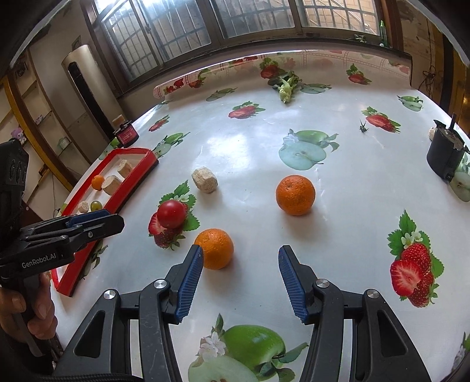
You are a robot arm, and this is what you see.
The width across the small beige cube at 204,179 works out to 2.3 centimeters.
The small beige cube at 204,179 sits 19.6 centimeters from the camera.
Of the red-rimmed tray and the orange at 294,191, the one in front from the camera's view is the orange.
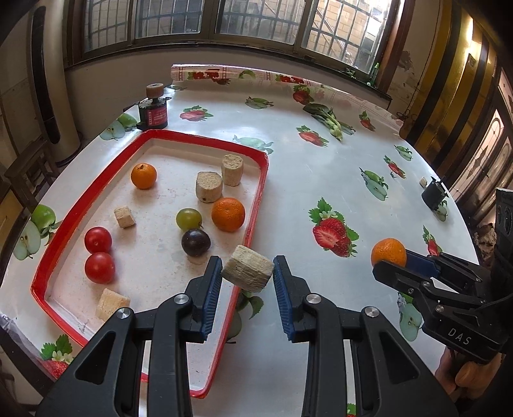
The width across the orange at 228,213 works out to 3.5 centimeters.
The small beige cube at 123,215 sits 18.3 centimeters from the camera.
